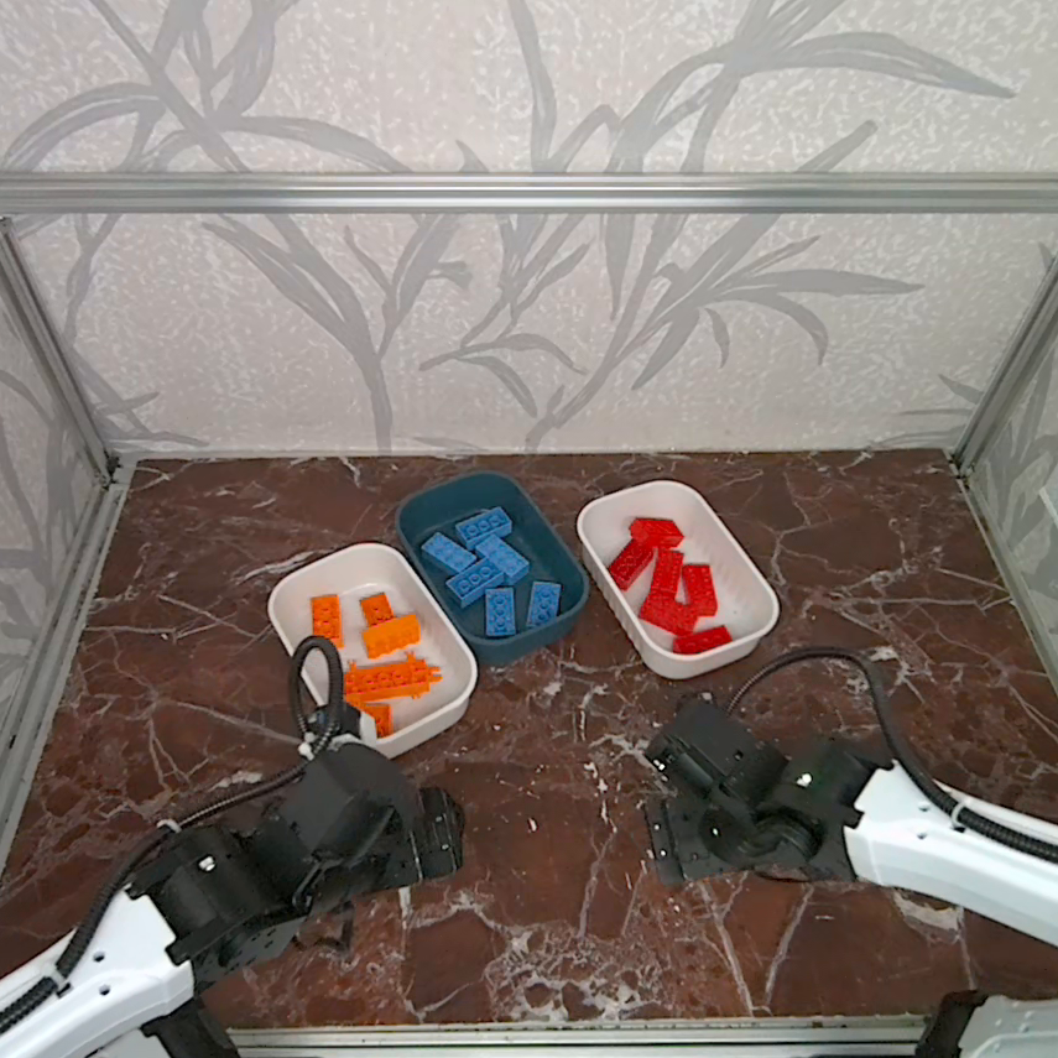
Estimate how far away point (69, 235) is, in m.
1.013
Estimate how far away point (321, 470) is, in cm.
122.5
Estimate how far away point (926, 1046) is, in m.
0.679
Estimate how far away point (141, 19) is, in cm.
84.7
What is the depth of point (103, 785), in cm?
93.9
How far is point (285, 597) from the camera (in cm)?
102.0
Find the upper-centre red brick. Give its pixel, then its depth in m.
(651, 541), 1.102 m
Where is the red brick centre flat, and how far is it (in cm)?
(687, 635), 103.7 cm
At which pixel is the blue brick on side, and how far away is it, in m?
(483, 526), 1.125 m
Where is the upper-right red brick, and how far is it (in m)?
(701, 593), 1.075 m
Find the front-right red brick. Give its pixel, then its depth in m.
(629, 563), 1.083 m
